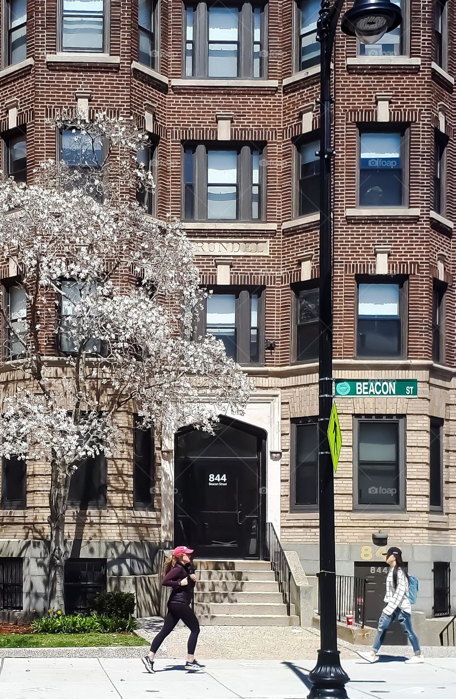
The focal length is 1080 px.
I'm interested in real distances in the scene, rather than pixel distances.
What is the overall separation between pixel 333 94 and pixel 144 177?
5632 millimetres

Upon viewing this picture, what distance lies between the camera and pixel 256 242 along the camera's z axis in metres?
25.0

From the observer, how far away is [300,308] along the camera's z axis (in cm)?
2484

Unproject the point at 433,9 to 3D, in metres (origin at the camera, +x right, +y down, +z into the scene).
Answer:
(4.84, -8.01, 25.33)

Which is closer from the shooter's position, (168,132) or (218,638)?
(218,638)

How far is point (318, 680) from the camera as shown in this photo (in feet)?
43.4

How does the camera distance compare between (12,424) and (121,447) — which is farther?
(121,447)

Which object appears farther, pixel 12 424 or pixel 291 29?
pixel 291 29

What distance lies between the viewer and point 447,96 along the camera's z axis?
25.6 m

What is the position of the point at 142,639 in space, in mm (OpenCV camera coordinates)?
(-1441, 4894, 18156)

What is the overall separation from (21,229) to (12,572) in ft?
25.2

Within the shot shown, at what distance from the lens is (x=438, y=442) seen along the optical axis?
24.8 metres

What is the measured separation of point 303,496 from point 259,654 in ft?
21.3

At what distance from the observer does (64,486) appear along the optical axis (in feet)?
65.5

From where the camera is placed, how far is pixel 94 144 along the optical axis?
77.9 feet

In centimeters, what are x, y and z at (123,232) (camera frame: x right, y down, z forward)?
(-193, -217, 2000)

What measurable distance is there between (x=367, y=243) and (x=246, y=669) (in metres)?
11.0

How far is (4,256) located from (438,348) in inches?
395

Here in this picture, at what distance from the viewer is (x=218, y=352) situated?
66.4ft

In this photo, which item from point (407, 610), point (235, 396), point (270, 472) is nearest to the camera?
point (407, 610)

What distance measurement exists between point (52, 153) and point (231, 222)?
14.4 ft

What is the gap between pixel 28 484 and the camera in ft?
75.2

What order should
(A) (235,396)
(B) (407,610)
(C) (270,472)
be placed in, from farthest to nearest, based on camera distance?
(C) (270,472), (A) (235,396), (B) (407,610)
